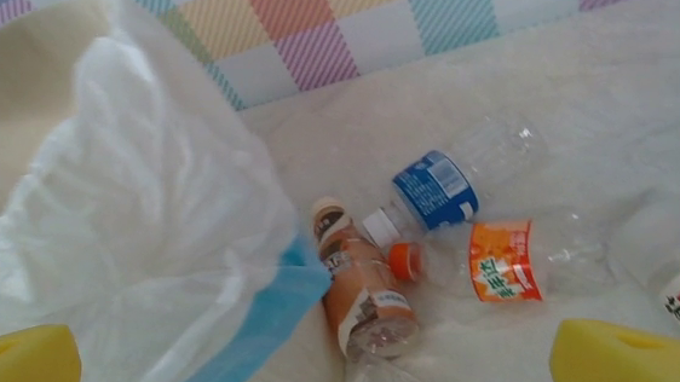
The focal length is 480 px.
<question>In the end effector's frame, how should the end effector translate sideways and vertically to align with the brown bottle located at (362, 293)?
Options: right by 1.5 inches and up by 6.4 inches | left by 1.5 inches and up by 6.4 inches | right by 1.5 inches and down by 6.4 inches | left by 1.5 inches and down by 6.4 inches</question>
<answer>right by 1.5 inches and down by 6.4 inches</answer>
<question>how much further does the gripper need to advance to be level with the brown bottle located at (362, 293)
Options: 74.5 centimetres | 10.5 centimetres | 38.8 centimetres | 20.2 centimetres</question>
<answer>20.2 centimetres</answer>
